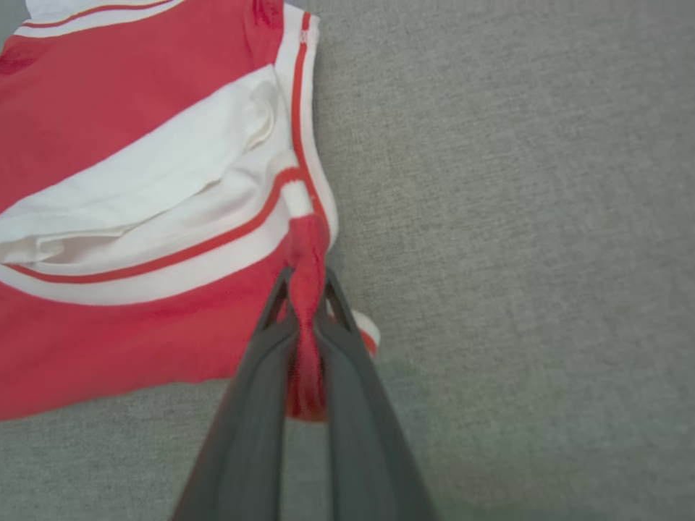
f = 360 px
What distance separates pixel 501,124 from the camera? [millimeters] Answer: Approximately 147 mm
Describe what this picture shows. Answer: A dark gripper is pinching the edge of a folded red and white striped piece of clothing that lies on a grey surface.
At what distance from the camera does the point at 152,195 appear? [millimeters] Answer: Approximately 128 mm
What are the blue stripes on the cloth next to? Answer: The stripes are red and white, not blue.
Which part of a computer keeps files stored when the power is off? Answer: The storage drive, such as an SSD
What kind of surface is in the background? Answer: A plain grey, fabric-like surface
